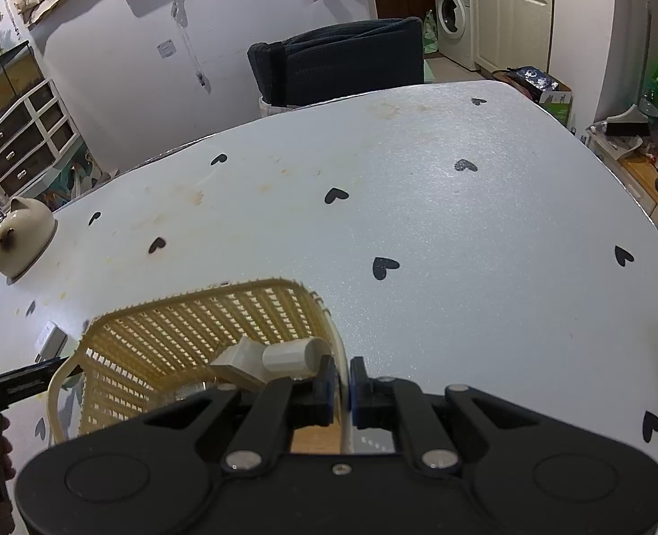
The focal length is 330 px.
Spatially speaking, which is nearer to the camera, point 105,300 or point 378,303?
point 378,303

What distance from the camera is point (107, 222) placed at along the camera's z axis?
18.24 inches

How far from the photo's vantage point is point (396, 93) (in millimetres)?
508

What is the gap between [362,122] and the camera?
0.464 m

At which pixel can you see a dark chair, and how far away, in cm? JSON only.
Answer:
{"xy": [337, 63], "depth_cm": 60.2}

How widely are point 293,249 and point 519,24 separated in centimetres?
209.9

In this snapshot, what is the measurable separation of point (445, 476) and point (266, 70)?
732mm

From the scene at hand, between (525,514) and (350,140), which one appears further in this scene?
(350,140)

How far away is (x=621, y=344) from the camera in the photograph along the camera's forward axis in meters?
0.198

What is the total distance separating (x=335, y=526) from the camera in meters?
0.039

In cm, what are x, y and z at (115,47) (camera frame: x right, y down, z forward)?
(-73.1, -75.1, 77.4)

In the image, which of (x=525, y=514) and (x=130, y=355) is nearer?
(x=525, y=514)

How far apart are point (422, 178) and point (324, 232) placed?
0.427 ft

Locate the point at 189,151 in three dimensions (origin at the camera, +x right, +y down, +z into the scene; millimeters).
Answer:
(-246, -204, 529)

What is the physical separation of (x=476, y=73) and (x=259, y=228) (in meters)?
2.564

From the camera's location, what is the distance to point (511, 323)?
0.239 m

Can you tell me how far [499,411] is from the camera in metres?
0.067

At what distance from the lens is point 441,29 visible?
2.235 metres
